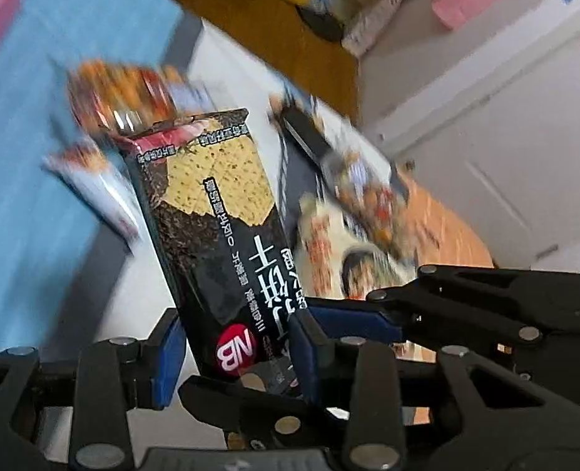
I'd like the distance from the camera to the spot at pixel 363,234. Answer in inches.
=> 19.3 inches.
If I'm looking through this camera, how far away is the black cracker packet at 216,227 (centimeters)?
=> 14.4 centimeters.
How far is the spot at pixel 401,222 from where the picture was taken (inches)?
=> 22.1 inches.
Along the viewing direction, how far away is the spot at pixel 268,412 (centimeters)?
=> 13.7 centimeters.
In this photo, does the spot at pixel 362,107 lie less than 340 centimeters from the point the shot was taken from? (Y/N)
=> Y.
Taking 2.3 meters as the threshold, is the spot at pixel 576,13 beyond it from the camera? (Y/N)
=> N.
